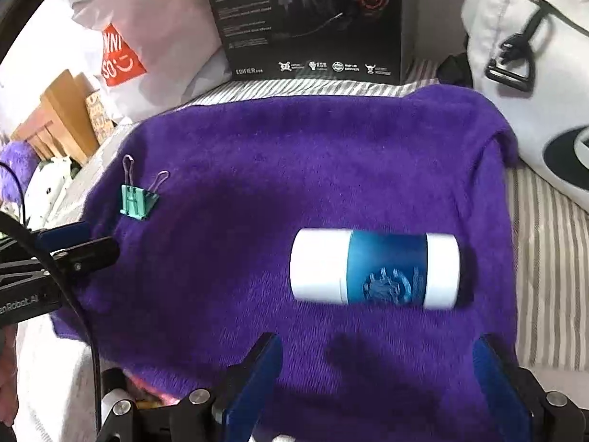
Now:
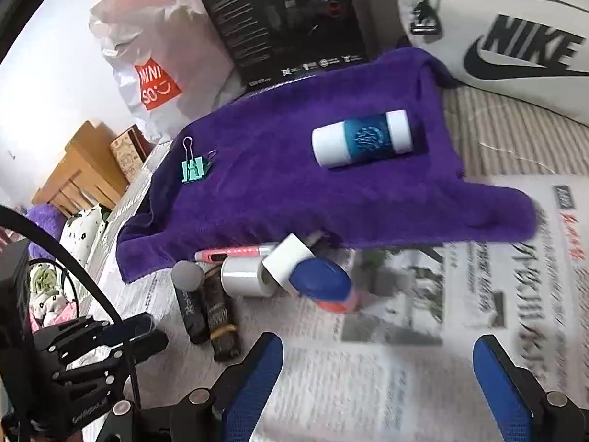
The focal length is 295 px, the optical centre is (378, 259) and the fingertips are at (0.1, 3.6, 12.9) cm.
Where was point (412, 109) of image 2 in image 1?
[456, 206]
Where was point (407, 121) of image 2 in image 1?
[460, 275]
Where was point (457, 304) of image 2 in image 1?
out of view
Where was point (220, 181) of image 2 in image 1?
[162, 239]
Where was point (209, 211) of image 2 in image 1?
[139, 284]
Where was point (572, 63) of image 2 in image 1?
out of view
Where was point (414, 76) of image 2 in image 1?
[473, 150]
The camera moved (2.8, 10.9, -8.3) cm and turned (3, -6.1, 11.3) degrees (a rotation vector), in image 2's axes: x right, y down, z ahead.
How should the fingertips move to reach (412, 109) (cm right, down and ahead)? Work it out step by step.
Match in image 1: (456, 206)
Lens distortion: too large to triangulate
Estimated depth ~ 25.9 cm
Right of the camera ~ 3.2 cm
Down from the camera ~ -14.7 cm
Offset = (right, down, depth) - fingertips = (3.2, -14.7, 25.9) - (0.1, 3.6, 12.9) = (3.1, -18.3, 13.0) cm
Between the fingers? no
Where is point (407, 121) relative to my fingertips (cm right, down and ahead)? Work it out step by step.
Match in image 1: (460, 275)
Lens distortion: too large to triangulate
Estimated depth ~ 20.3 cm
Right of the camera ~ 2.1 cm
Down from the camera ~ -10.4 cm
Offset = (right, down, depth) - fingertips = (2.1, -10.4, 20.3) - (0.1, 3.6, 12.9) = (2.0, -14.0, 7.4) cm
Between the fingers? no
